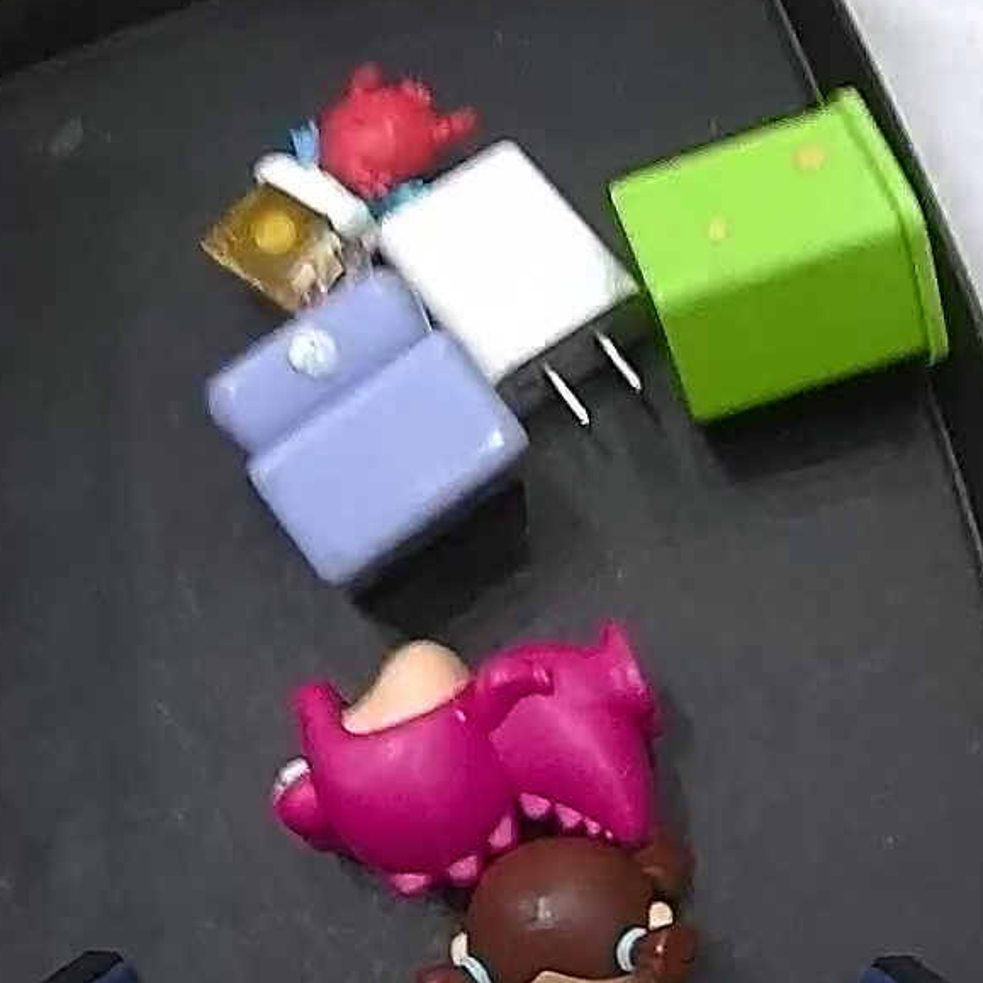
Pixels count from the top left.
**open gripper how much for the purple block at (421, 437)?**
2.6 centimeters.

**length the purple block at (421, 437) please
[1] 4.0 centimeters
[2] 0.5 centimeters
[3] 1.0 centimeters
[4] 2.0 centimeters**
[1]

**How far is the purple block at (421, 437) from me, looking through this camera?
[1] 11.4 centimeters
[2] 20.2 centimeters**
[2]

